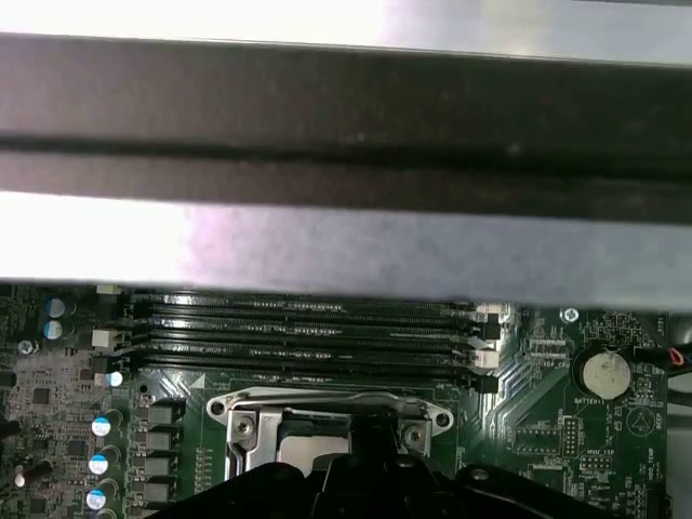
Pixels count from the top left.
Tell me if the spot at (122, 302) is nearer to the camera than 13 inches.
Yep

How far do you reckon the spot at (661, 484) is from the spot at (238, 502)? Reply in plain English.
Estimated: 7.3 inches.

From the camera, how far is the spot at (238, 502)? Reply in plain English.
Roughly 3.6 inches from the viewpoint.

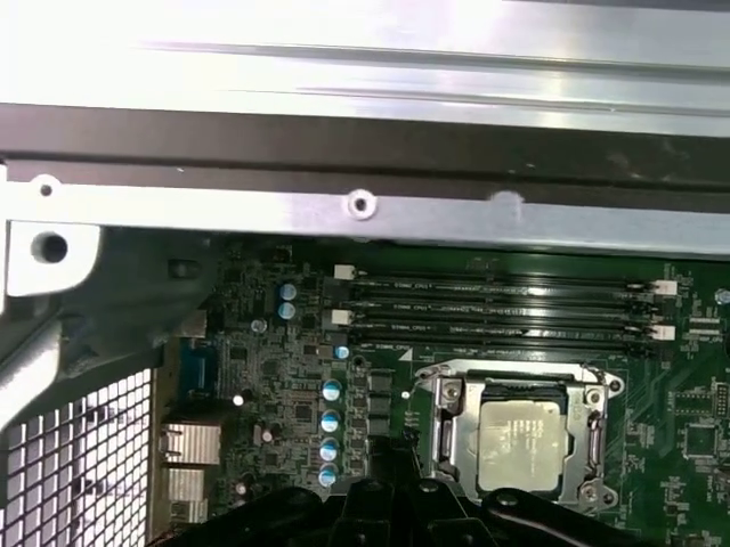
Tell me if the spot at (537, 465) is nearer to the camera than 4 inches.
Nope

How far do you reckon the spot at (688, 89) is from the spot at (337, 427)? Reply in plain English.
Estimated: 9.9 inches.

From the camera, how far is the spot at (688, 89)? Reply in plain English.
Roughly 9.3 inches from the viewpoint.

